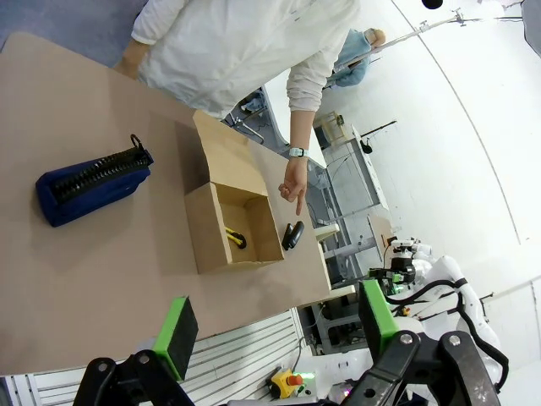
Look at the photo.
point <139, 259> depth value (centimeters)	52
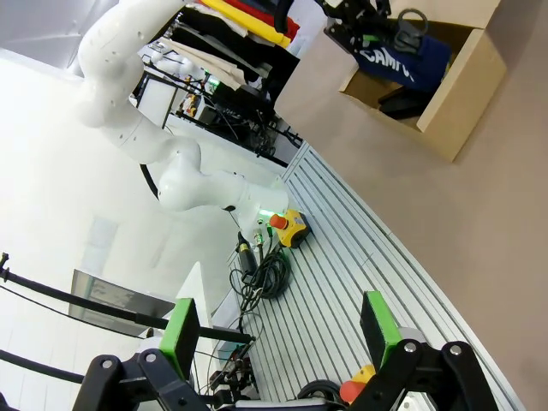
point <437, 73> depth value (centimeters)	35
